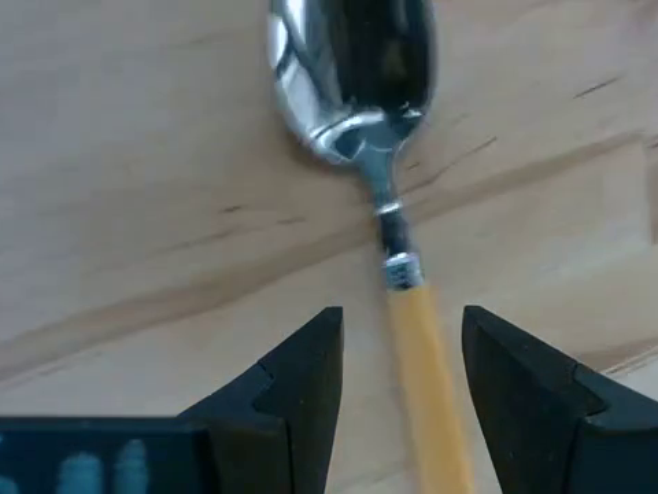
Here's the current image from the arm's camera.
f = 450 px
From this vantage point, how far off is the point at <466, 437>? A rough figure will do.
Somewhere near 6in.
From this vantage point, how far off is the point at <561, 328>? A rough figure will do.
Somewhere near 6in.
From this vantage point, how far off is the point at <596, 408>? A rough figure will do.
Somewhere near 2in.
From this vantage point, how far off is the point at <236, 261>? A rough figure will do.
Somewhere near 5in.
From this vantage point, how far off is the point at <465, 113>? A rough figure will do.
Somewhere near 5in.
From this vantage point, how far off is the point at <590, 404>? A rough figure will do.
Somewhere near 2in.
